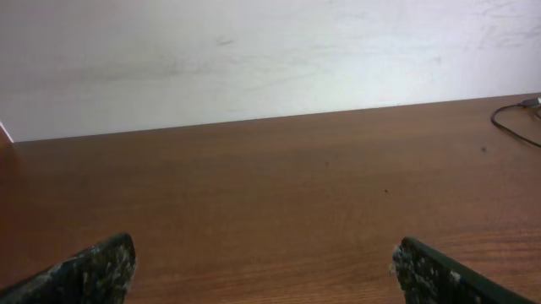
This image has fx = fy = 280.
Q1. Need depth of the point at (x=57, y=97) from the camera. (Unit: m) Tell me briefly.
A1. The depth of the point at (x=57, y=97) is 0.579 m.

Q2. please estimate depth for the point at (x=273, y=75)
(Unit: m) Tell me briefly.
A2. The z-distance from the camera to the point at (x=273, y=75) is 0.585 m.

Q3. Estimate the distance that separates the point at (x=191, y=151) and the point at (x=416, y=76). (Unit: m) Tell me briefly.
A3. Between the point at (x=191, y=151) and the point at (x=416, y=76), the distance is 0.507 m.

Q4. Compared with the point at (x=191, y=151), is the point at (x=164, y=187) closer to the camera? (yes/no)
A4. yes

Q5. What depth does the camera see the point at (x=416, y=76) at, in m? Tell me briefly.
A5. Relative to the camera, the point at (x=416, y=76) sits at a depth of 0.603 m.

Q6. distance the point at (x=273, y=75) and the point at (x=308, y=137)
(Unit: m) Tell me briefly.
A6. Measured in 3D, the distance from the point at (x=273, y=75) to the point at (x=308, y=137) is 0.158 m.

